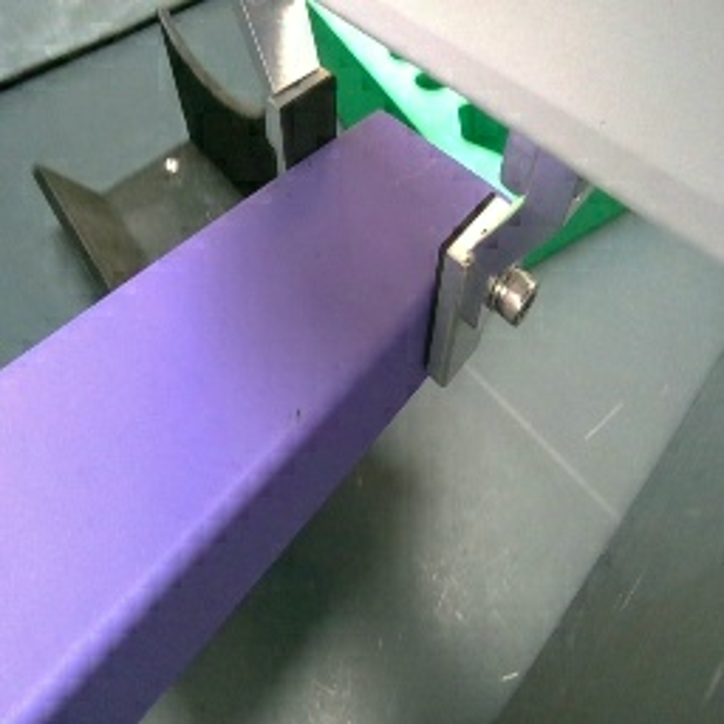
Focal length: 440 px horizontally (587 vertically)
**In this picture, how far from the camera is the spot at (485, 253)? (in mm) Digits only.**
115

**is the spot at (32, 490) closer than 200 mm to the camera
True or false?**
True

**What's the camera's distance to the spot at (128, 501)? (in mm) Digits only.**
96

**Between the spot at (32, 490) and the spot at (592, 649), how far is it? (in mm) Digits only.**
175

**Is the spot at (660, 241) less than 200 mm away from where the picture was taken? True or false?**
False

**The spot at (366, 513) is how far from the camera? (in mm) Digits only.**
200

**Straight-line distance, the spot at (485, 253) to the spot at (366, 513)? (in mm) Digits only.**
116

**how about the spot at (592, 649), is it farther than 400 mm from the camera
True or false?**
False

